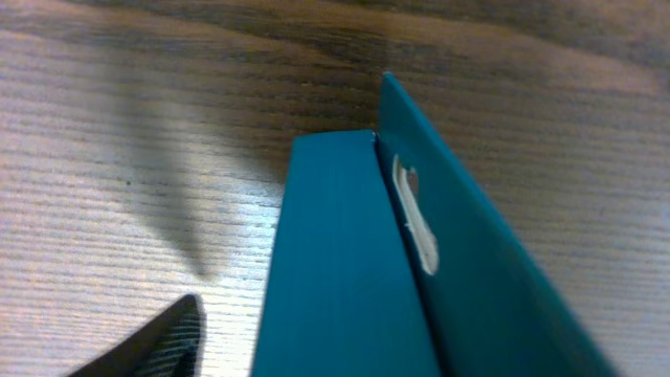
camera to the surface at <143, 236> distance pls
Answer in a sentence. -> From where the picture was taken, the surface at <143, 236> is about 101 millimeters away.
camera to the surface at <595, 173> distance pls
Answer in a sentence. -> From where the picture was taken, the surface at <595, 173> is about 92 millimeters away.
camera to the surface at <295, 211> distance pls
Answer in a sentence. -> From where the picture was taken, the surface at <295, 211> is about 61 millimeters away.
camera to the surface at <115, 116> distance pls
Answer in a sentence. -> From where the picture was taken, the surface at <115, 116> is about 83 millimeters away.
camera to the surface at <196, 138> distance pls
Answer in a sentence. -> From where the picture was taken, the surface at <196, 138> is about 86 millimeters away.
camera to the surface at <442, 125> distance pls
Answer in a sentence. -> From where the picture was taken, the surface at <442, 125> is about 85 millimeters away.
